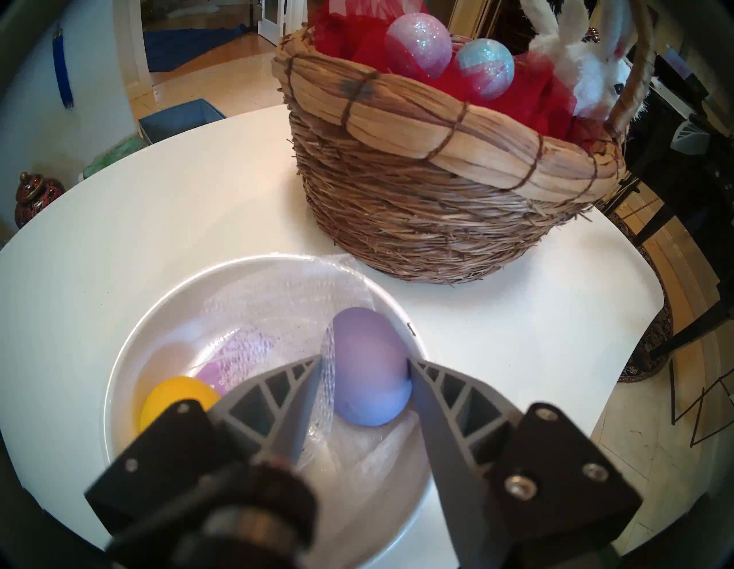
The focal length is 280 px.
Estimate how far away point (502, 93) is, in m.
0.164
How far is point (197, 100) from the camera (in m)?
1.150
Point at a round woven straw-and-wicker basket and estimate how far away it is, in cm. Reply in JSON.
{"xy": [435, 197], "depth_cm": 13.4}
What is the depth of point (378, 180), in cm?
13.9
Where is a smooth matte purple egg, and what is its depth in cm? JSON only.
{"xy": [368, 368], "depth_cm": 12.3}
